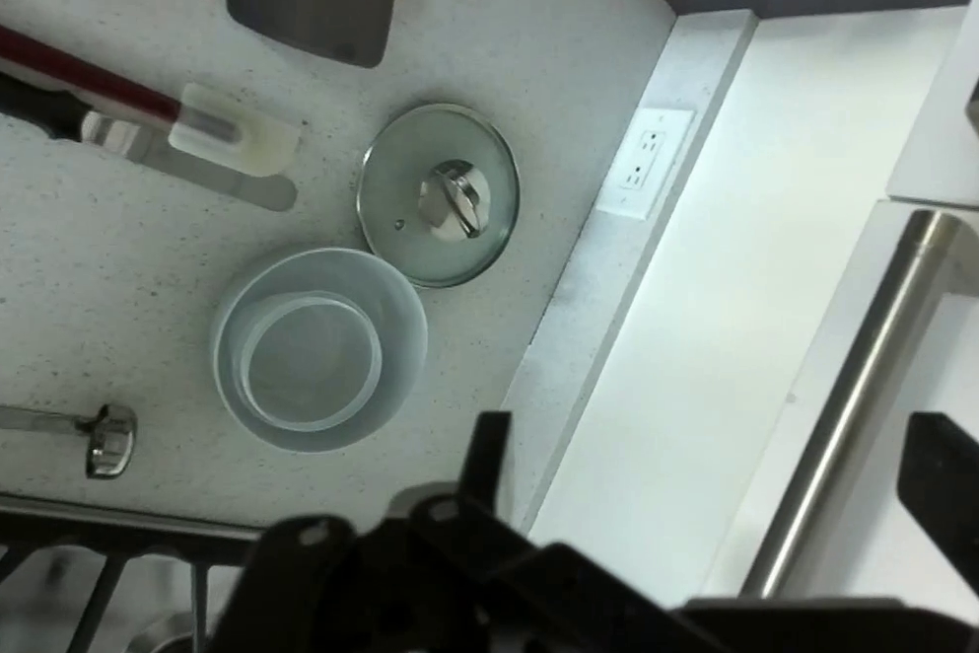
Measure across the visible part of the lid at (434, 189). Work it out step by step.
Real span ~ 16.7 cm
Edge pixels: (374, 141), (505, 245)
Span in pixels = sqrt((505 - 374)**2 + (245 - 141)**2) = 167 px
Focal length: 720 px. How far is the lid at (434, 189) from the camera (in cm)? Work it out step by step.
Distance = focal length * real span / span in pixels = 720 * 16.7 / 167 = 72.0 cm
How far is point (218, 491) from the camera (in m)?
0.643
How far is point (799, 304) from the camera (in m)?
0.631
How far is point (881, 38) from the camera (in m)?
0.659
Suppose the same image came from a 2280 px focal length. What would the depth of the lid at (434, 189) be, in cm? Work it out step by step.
Distance = focal length * real span / span in pixels = 2280 * 16.7 / 167 = 228.0 cm
